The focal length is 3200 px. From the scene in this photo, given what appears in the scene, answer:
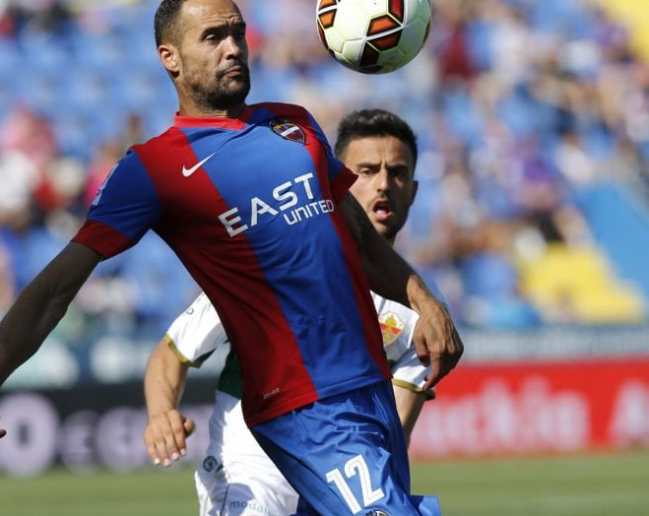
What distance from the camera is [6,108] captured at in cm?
4004

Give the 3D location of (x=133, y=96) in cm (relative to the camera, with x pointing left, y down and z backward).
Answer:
(250, -211, -4186)

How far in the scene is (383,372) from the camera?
33.3 ft

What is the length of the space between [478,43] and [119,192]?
3644 cm

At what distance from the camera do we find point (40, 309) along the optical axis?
9598 mm

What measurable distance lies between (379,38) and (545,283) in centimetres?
2861

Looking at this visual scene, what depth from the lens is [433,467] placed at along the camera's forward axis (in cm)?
3213

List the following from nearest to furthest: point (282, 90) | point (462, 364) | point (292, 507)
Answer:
point (292, 507) < point (462, 364) < point (282, 90)

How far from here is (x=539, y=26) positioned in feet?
155

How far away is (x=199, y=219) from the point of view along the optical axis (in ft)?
32.8

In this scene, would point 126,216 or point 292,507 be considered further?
point 292,507

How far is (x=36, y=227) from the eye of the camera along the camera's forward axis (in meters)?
36.0

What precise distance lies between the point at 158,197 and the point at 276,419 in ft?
2.62

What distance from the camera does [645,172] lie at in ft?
141

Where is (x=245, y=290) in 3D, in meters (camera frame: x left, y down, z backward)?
(0.25, 0.10, -10.05)

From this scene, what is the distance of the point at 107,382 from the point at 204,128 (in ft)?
74.6

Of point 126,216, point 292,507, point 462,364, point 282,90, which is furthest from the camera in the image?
point 282,90

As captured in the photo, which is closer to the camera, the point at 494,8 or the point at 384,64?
the point at 384,64

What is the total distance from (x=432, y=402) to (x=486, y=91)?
38.9 ft

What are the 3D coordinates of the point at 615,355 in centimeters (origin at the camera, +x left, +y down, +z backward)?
(-324, 109, -3574)

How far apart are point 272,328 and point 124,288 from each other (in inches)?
992

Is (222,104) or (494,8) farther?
(494,8)

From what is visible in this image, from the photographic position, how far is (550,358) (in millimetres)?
35171
